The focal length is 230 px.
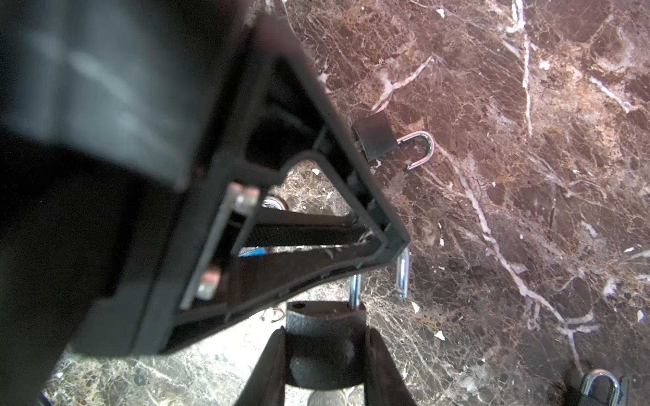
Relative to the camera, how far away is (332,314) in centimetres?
8.7

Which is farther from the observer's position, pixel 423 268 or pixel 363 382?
pixel 423 268

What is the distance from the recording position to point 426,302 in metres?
0.186

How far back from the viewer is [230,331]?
0.597 feet

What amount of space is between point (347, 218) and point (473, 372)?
0.599 ft

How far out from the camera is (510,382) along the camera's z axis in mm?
181

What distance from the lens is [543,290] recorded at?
189mm

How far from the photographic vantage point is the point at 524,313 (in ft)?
0.613

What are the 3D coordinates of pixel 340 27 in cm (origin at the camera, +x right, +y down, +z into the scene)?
(1.3, -14.6, 21.1)

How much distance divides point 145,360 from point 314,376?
17.8 cm

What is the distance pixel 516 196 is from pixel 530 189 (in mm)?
13

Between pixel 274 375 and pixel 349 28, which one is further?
pixel 349 28

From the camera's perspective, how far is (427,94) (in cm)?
20.5

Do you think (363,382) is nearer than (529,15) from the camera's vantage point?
Yes

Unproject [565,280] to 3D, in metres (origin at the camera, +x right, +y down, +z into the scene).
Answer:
(0.198, 0.060, 0.190)

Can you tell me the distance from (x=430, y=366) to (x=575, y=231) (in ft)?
0.527

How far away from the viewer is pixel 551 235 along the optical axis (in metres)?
0.194

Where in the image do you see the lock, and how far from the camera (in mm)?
(316, 318), 85 mm
